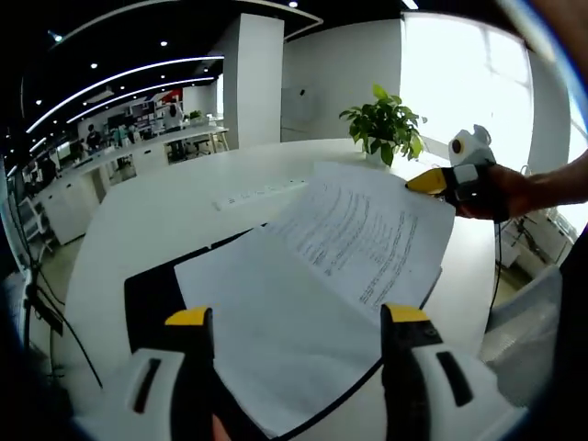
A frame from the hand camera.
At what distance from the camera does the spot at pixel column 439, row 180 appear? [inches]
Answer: 6.8 inches
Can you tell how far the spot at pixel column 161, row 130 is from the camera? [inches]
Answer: 133.6 inches
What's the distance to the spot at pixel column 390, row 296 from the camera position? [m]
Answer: 0.223 meters
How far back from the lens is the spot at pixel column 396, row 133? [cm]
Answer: 61.5 centimeters
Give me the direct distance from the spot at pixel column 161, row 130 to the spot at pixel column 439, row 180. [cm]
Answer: 509.4 centimeters
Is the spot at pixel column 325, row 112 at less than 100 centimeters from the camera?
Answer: no
